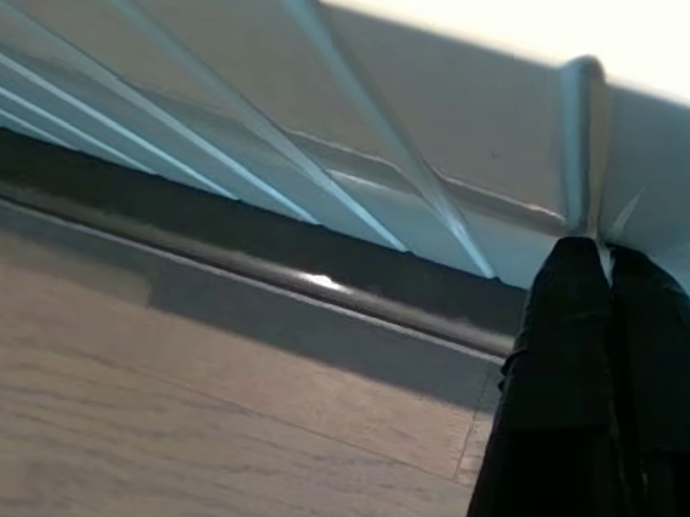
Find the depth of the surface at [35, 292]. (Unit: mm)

542 millimeters.

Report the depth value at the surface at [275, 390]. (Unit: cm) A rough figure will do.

50 centimeters.

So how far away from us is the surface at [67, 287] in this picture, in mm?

538 millimeters.

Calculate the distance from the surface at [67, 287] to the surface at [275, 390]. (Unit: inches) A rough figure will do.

5 inches.

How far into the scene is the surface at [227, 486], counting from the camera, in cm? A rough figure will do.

50 centimeters.

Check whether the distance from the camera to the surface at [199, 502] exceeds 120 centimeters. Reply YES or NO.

NO.

